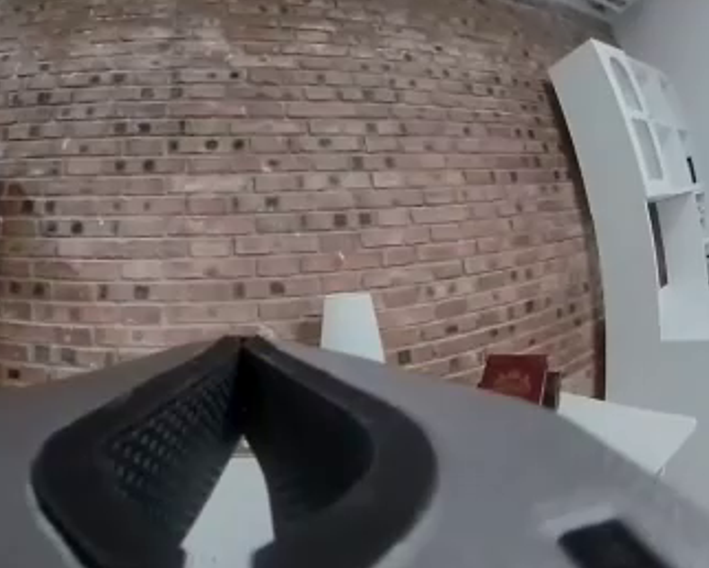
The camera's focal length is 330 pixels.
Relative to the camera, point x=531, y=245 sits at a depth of 1.245 metres.
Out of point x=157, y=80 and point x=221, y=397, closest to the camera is point x=221, y=397.
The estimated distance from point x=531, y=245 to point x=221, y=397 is 1.346 metres.
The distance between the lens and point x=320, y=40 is 0.928 metres.
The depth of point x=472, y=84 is 1.170 metres.
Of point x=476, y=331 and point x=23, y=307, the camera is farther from point x=476, y=331.
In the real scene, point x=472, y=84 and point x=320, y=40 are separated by 0.629 metres, point to point.
